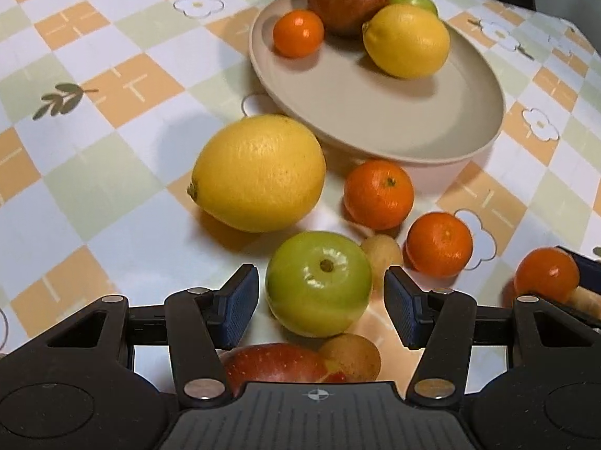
**Question:** When handing tools across in bottom-to-top image order, which of the lemon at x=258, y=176 or the green apple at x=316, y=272 passes over last? Return JSON.
**Answer:** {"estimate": "the lemon"}

**Question:** Right or left: which direction should I push the beige plate at x=445, y=117 to widen its gap from the photo's centre line? Return JSON.
**Answer:** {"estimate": "right"}

